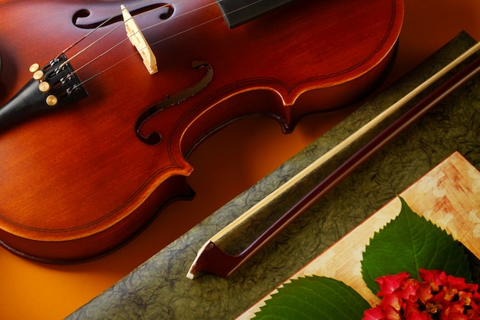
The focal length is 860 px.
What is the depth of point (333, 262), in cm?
49.6
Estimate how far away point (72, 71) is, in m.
0.51
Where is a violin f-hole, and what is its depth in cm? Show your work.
Pixel: (172, 102)
Endpoints: (137, 136), (211, 66)
Size in pixels = sqrt((211 - 137)^2 + (136 - 66)^2) = 102 px
True size ≈ 6.1 cm
Depth = focal length * true size / size in pixels = 860 * 6.1 / 102 = 51.4 cm
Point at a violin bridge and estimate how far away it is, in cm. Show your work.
Pixel: (139, 41)
Endpoints: (121, 4), (155, 72)
Size in pixels = sqrt((155 - 121)^2 + (72 - 4)^2) = 76 px
True size ≈ 4.5 cm
Depth = focal length * true size / size in pixels = 860 * 4.5 / 76 = 50.9 cm
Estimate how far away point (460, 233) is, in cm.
50.1
